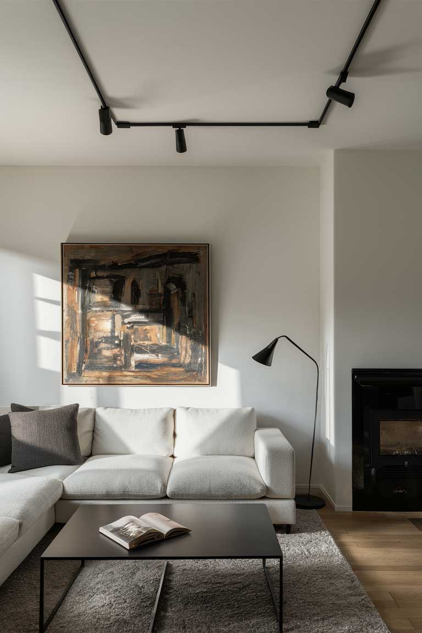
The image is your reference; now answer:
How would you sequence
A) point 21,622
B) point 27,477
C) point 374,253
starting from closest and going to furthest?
1. point 21,622
2. point 27,477
3. point 374,253

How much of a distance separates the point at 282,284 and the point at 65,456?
214 centimetres

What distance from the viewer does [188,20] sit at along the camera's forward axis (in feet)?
7.56

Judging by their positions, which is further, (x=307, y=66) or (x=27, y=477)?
(x=27, y=477)

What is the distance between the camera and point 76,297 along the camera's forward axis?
4320 millimetres

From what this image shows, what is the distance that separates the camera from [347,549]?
3.20 metres

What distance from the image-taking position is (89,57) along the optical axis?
2.62m

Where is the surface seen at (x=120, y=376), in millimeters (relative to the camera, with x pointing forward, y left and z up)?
(4312, 741, -486)

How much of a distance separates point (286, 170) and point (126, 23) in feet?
7.57

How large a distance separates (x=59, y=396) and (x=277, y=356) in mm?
1826

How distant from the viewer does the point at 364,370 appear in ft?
12.8

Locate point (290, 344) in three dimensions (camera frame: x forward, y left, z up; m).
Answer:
(4.34, -0.66, -0.23)

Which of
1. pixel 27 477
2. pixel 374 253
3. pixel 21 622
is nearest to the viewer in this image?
pixel 21 622

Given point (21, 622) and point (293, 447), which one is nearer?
point (21, 622)

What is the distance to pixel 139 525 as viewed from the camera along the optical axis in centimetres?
250

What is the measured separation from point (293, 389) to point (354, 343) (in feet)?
2.21

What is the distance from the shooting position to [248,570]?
286cm

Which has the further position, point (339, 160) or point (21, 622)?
point (339, 160)

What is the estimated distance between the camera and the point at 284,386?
4328mm

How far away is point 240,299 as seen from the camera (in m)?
4.37

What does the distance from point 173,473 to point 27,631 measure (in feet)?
4.46

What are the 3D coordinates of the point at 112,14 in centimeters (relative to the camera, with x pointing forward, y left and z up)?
(226, 42, 129)

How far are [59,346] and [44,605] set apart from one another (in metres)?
2.22
